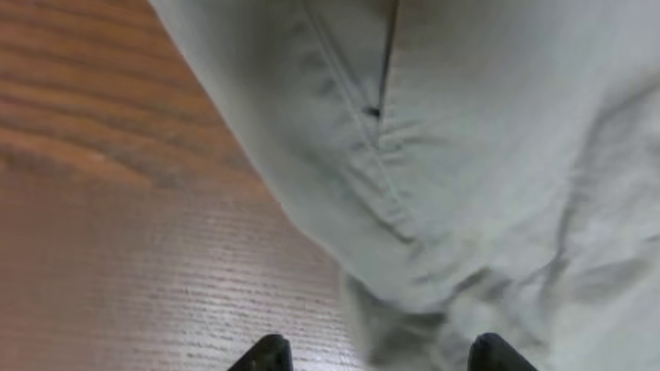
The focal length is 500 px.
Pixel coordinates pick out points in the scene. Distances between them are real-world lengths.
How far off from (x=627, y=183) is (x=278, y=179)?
172 millimetres

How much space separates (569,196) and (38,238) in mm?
245

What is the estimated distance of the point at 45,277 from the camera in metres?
0.23

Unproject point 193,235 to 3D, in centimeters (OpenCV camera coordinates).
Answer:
(-6.2, 2.3, 23.5)

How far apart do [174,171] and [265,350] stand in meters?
0.16

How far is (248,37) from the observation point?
22.0cm

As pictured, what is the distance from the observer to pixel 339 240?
0.773ft

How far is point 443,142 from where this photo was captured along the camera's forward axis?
0.23 meters

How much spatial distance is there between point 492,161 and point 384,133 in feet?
0.18

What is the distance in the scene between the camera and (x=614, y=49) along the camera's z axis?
8.83 inches

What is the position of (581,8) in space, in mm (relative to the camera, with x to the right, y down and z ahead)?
(117, -83, 219)

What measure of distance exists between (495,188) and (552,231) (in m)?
0.04

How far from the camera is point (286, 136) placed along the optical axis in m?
0.23

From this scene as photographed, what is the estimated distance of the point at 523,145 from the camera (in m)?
0.23

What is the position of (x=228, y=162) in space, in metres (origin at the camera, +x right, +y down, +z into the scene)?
(-0.045, -0.010, 0.231)

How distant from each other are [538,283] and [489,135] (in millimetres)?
79

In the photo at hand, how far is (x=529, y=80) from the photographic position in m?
0.23

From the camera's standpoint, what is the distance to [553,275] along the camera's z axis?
0.779 ft
